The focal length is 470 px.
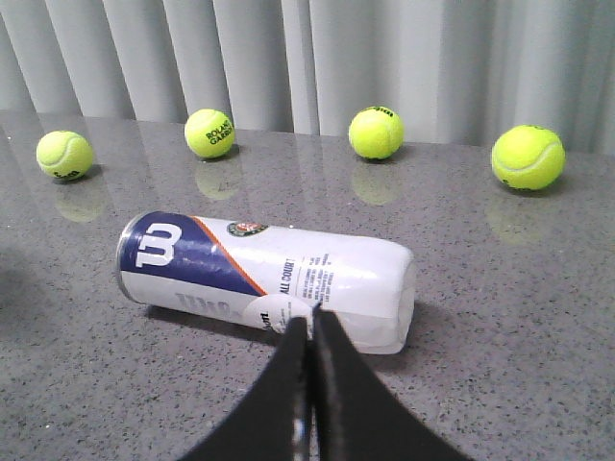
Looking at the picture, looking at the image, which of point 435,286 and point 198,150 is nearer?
point 435,286

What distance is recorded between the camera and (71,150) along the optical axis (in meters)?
0.618

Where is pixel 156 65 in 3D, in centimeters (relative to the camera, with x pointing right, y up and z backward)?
(-25.7, 26.6, -82.6)

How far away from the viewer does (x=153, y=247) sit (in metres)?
0.335

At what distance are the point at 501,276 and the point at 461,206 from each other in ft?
0.397

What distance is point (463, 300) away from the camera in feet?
1.169

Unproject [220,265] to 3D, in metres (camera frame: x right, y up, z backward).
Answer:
(-0.056, -0.031, -0.315)

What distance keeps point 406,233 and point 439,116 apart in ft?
0.792

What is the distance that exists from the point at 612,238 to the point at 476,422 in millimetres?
242

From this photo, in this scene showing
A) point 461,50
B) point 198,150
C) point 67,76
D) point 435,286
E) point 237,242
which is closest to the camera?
point 237,242

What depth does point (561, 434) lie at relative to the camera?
256mm

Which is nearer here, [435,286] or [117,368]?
[117,368]

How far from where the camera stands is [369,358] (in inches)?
12.35

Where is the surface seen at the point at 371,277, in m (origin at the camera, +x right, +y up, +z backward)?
(0.040, -0.035, -0.285)

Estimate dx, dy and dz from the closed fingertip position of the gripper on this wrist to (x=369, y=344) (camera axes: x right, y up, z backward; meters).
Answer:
(0.037, -0.044, -0.173)

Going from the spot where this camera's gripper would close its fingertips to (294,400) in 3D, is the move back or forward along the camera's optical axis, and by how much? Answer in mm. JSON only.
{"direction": "back", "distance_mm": 40}

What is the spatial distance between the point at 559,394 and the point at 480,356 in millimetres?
47

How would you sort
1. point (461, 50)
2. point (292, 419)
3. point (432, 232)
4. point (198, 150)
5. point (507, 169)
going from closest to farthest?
point (292, 419)
point (432, 232)
point (507, 169)
point (461, 50)
point (198, 150)

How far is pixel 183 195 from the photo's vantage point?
0.565 metres

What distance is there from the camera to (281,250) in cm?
30.8

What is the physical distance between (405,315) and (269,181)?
1.052 feet

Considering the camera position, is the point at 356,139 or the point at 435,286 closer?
the point at 435,286

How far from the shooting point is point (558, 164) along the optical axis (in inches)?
18.66

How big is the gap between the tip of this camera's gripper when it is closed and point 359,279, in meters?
0.172

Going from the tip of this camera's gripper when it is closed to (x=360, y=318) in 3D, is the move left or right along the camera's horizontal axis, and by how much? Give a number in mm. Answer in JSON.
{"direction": "right", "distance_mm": 31}

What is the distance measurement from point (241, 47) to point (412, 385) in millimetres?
570

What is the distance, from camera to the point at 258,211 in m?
0.515
